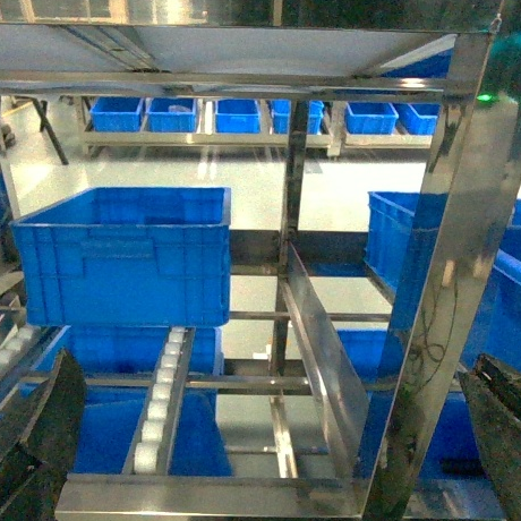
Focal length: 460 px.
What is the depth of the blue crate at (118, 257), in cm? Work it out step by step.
True size: about 30.5 cm
Endpoints: (22, 257), (229, 257)
Size in pixels = 229 - 22 = 207 px
Distance = focal length * true size / size in pixels = 460 * 30.5 / 207 = 67.8 cm
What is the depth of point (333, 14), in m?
0.20
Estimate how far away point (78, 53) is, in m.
0.35
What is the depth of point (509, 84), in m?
0.22
